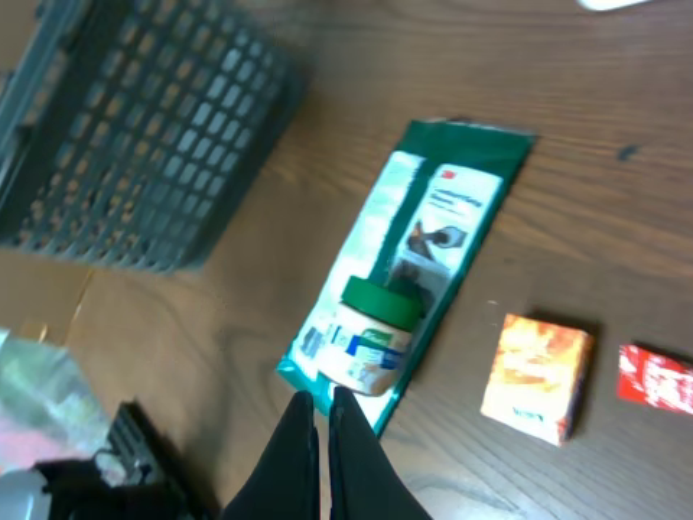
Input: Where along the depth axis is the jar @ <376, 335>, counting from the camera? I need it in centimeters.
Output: 36.6 cm.
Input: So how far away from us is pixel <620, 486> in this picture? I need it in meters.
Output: That's 0.297 m.
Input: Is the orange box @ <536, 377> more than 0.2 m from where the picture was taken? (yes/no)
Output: Yes.
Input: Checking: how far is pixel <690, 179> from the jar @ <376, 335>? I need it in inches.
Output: 9.3 in or so.
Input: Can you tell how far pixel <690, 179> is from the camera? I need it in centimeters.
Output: The camera is 32.1 cm from pixel <690, 179>.
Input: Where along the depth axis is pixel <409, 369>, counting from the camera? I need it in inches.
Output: 15.9 in.
